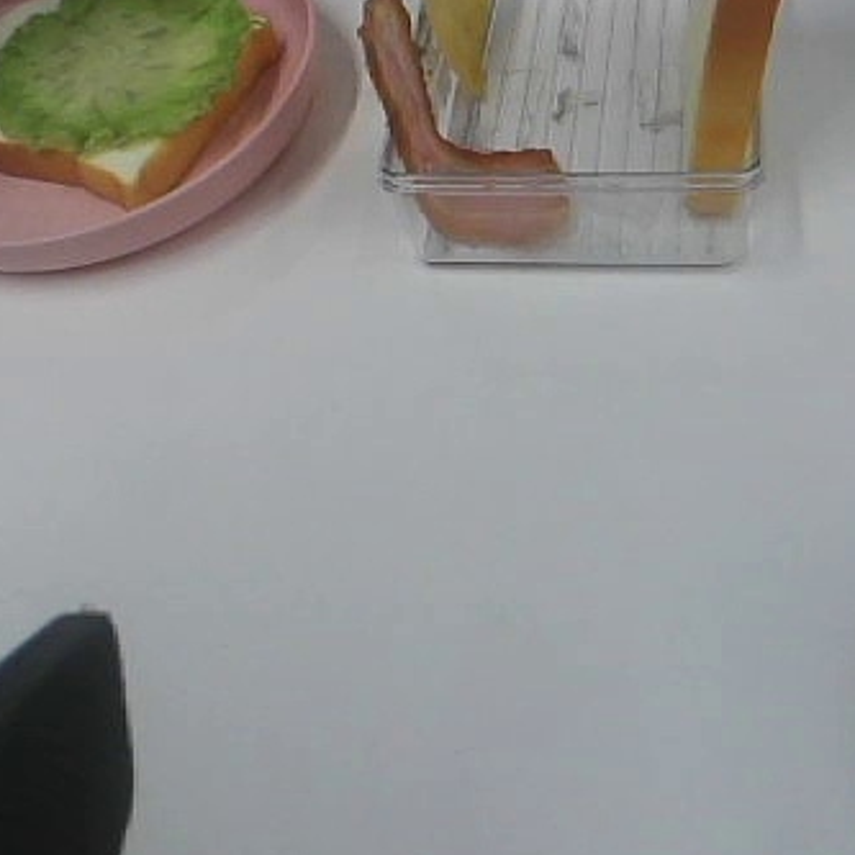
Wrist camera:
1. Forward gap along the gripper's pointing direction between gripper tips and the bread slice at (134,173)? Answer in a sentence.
The axial distance from the jaws to the bread slice at (134,173) is 402 mm.
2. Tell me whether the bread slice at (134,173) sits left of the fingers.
yes
